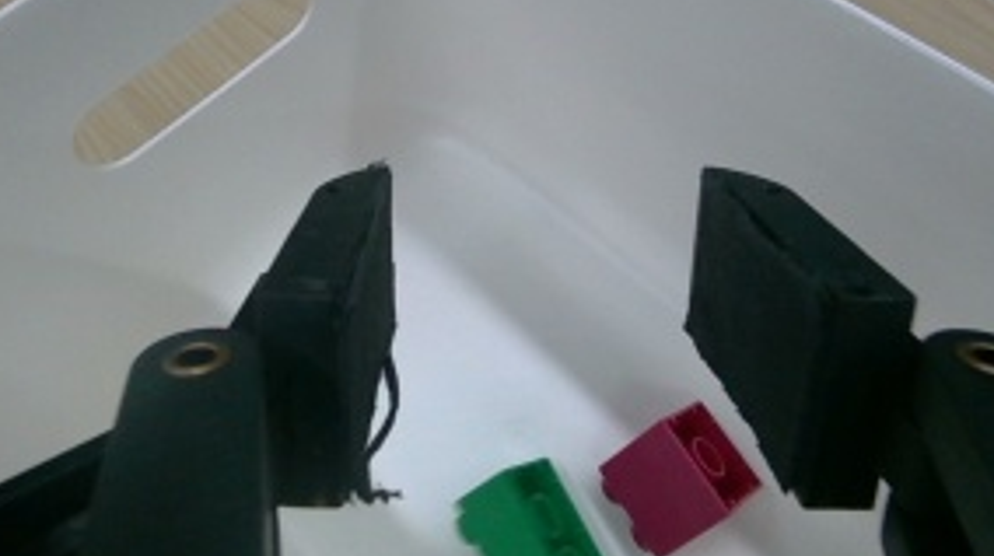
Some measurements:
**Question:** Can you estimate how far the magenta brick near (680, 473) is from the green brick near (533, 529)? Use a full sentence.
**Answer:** The magenta brick near (680, 473) lies at a distance from the green brick near (533, 529) of about 4.6 cm.

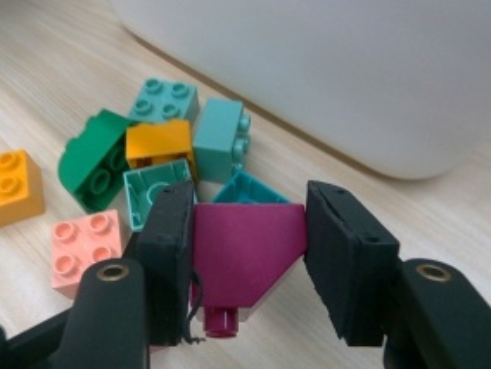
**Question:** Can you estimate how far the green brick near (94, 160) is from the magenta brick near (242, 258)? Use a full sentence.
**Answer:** The green brick near (94, 160) lies at a distance from the magenta brick near (242, 258) of about 10.8 cm.

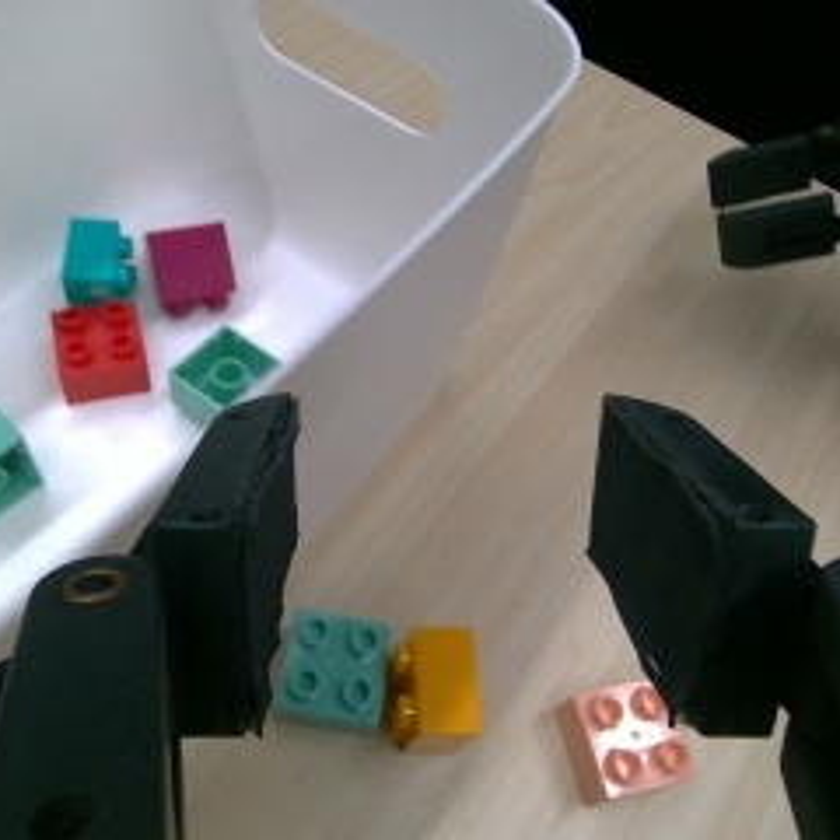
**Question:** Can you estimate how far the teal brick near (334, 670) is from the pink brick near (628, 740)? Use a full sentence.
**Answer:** The teal brick near (334, 670) lies at a distance from the pink brick near (628, 740) of about 9.4 cm.

